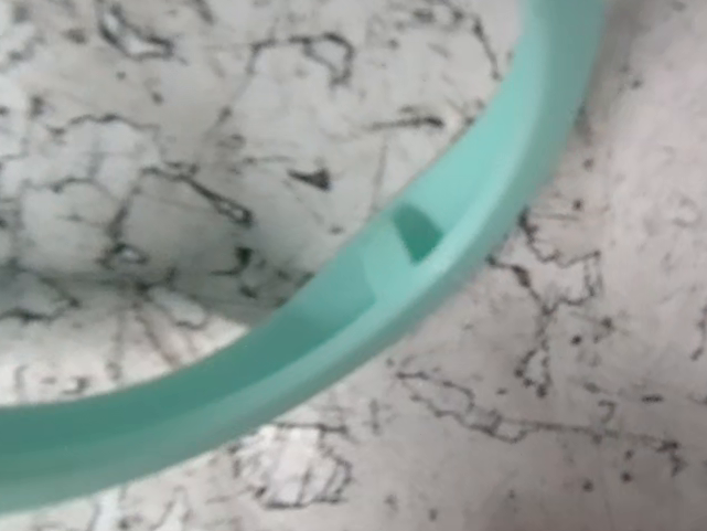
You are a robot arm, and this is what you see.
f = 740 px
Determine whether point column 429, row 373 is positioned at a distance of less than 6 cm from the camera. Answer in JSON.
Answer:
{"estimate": false}
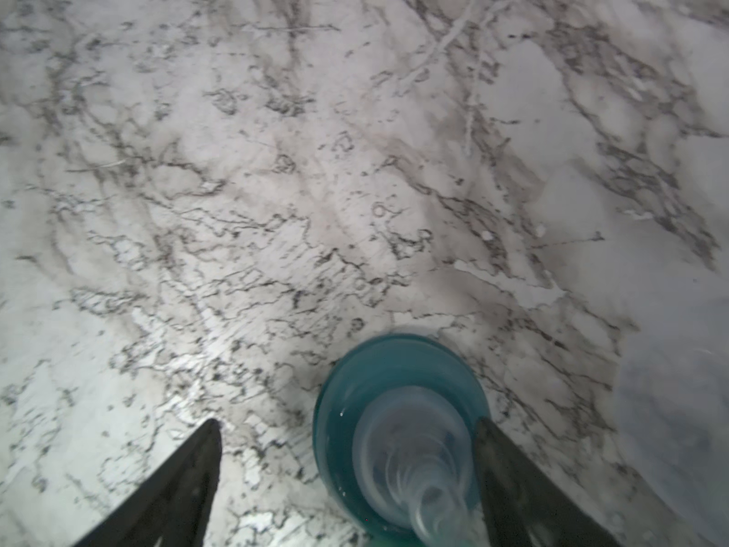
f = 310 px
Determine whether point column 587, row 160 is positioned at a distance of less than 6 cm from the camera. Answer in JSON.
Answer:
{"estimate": false}
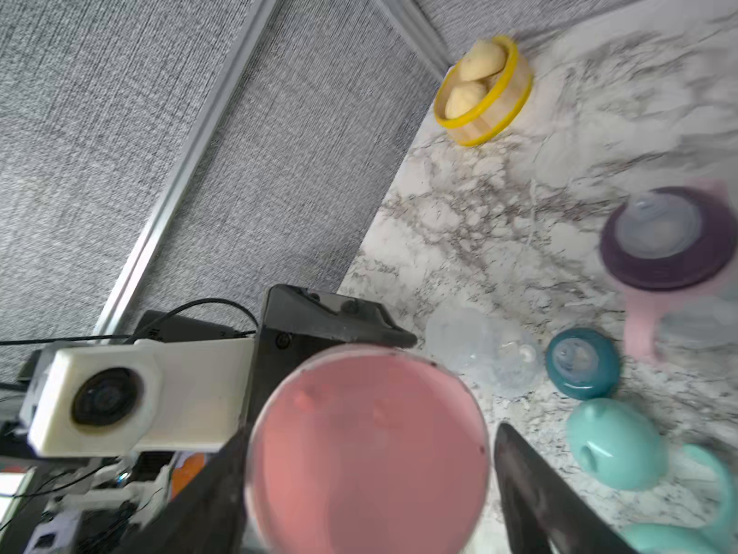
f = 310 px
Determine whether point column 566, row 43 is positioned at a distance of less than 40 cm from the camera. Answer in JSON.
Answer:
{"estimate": false}
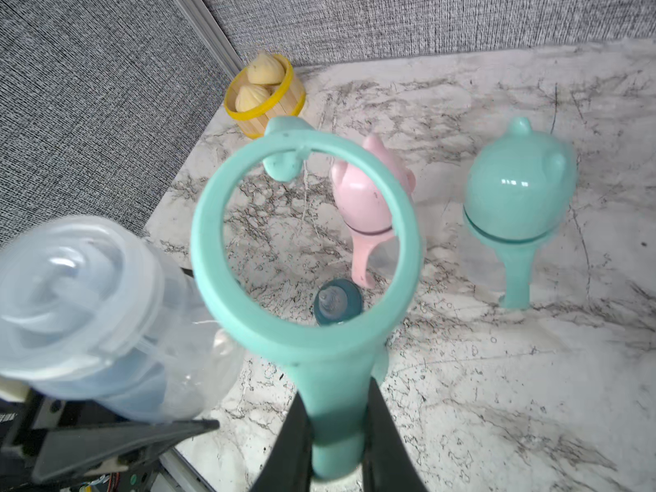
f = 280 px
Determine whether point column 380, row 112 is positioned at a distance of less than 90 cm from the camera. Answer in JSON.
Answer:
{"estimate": true}
